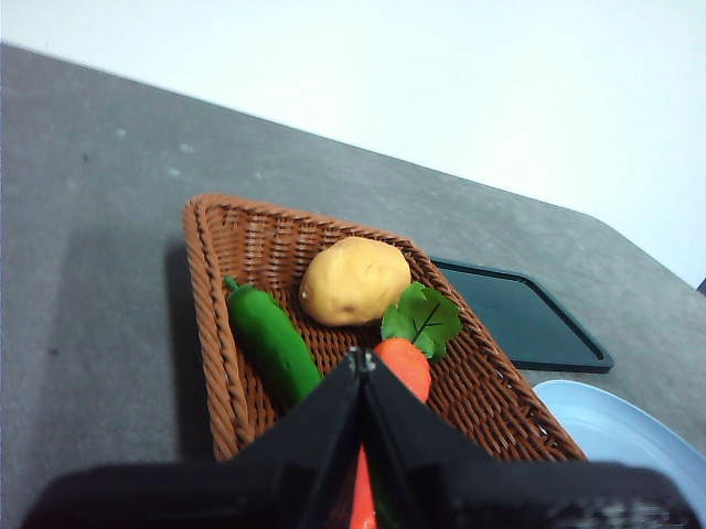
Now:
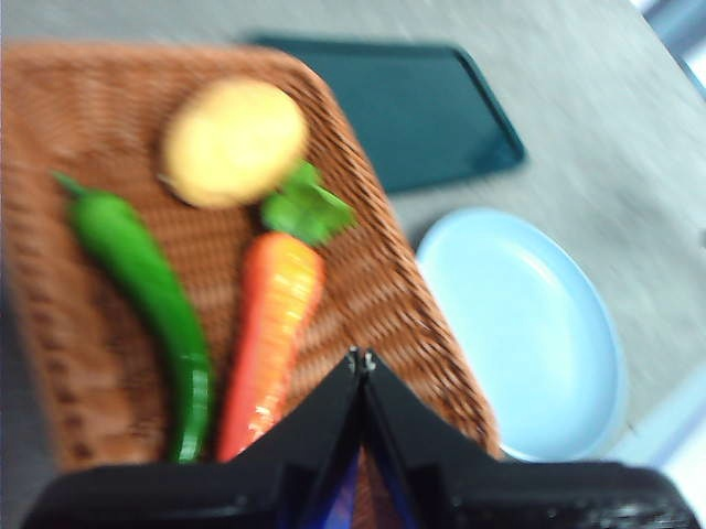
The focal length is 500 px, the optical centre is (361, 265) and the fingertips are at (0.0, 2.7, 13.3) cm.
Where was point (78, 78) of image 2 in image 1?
[247, 222]
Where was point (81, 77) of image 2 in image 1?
[249, 221]
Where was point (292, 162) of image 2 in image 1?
[404, 288]
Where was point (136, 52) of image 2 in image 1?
[290, 212]
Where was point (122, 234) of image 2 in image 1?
[270, 312]
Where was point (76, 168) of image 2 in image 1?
[237, 281]
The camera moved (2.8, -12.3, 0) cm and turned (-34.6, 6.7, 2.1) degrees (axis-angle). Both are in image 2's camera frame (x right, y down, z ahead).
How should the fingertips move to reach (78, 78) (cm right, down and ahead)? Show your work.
Match in image 1: (247, 222)
Lens distortion: small
Corrected for the turn = (247, 222) rotated by (34.6, -6.7, -2.1) degrees = (128, -151)
Parallax in y = -151 - 78 = -229 px
Pixels from centre = -151 - 265 = -416 px
Depth = (focal length · move down - pixels from centre · move ahead) / parallax = (500 · (-12.3) - (-416) · 0) / (-229) = (-6150 - 0) / (-229) = -6150 / (-229) = 26.9 cm
Right of the camera = (x - centre x) · depth / focal length = (78 - 361) · 26.9 / 500 = -15.2 cm
Down from the camera = (y - centre y) · depth / focal length = (78 - 265) · 26.9 / 500 = -10.1 cm
From the fingertips = (right, down, depth) - fingertips = (-15.2, -10.1, 26.9) - (0.0, 2.7, 13.3) = (-15.2, -12.8, 13.6) cm
Between the fingers? no
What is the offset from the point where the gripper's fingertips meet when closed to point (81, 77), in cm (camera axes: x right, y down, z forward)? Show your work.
Match in image 1: (249, 221)
Lens distortion: small
Corrected for the turn = (249, 221) rotated by (34.6, -6.7, -2.1) degrees = (131, -152)
Parallax in y = -152 - 77 = -229 px
Pixels from centre = -152 - 265 = -417 px
Depth = (focal length · move down - pixels from centre · move ahead) / parallax = (500 · (-12.3) - (-417) · 0) / (-229) = (-6150 - 0) / (-229) = -6150 / (-229) = 26.9 cm
Right of the camera = (x - centre x) · depth / focal length = (81 - 361) · 26.9 / 500 = -15.1 cm
Down from the camera = (y - centre y) · depth / focal length = (77 - 265) · 26.9 / 500 = -10.1 cm
From the fingertips = (right, down, depth) - fingertips = (-15.1, -10.1, 26.9) - (0.0, 2.7, 13.3) = (-15.1, -12.8, 13.6) cm
Between the fingers? no
